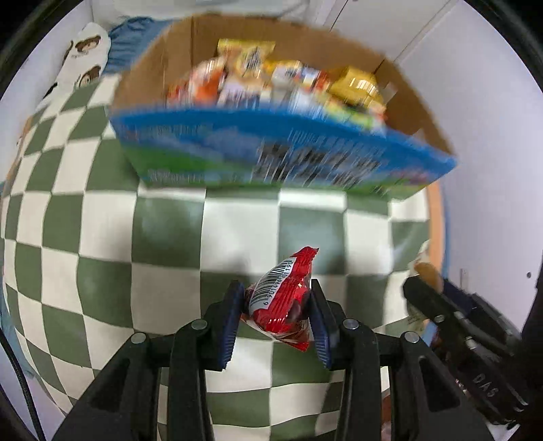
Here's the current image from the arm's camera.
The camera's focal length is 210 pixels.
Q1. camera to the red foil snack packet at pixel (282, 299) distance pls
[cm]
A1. Close to 9.5 centimeters.

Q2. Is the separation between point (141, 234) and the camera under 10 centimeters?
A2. No.

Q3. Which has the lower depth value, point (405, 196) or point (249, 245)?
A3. Going with point (249, 245).

